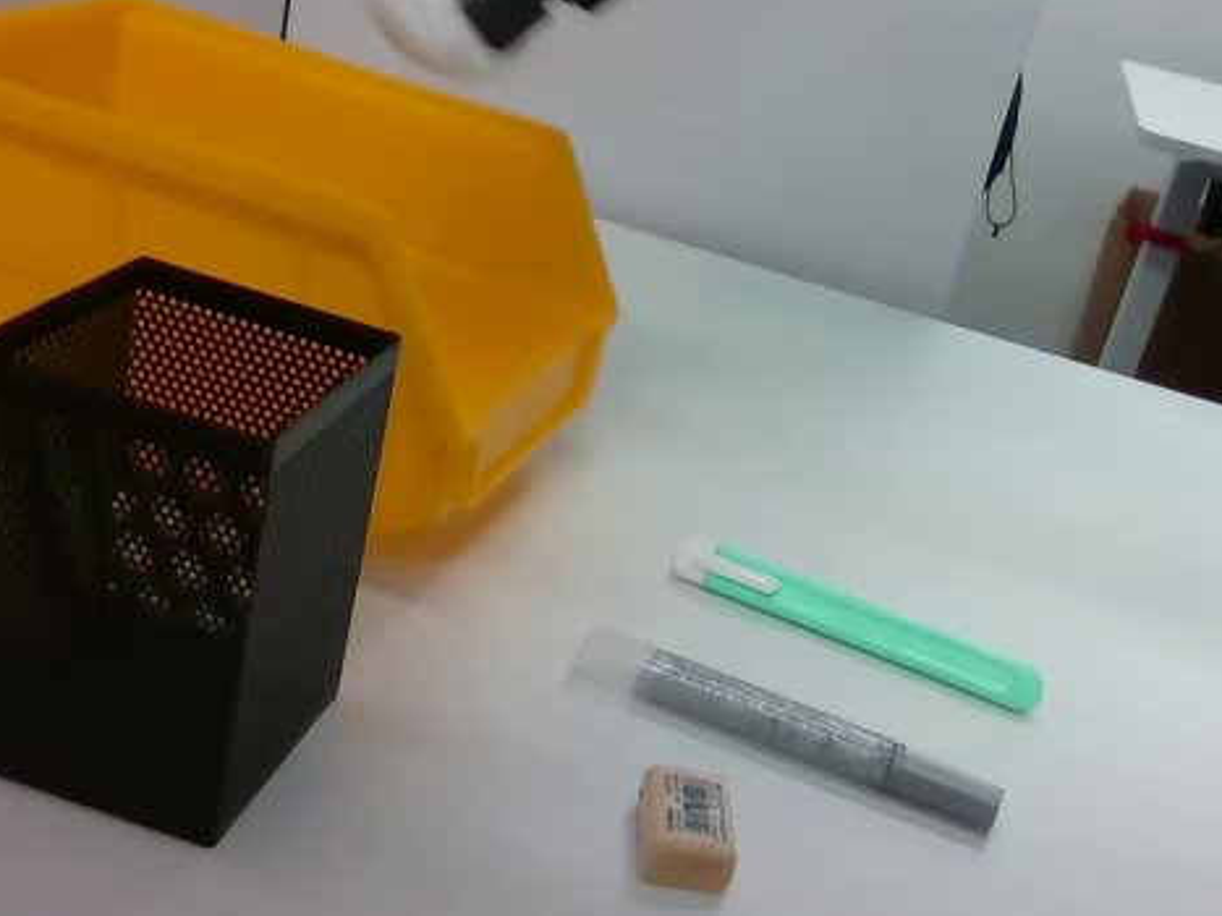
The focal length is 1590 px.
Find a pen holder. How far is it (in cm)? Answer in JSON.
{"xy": [174, 430], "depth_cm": 33.8}
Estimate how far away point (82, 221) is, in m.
0.48
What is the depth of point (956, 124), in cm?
86.4
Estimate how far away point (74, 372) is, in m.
0.38
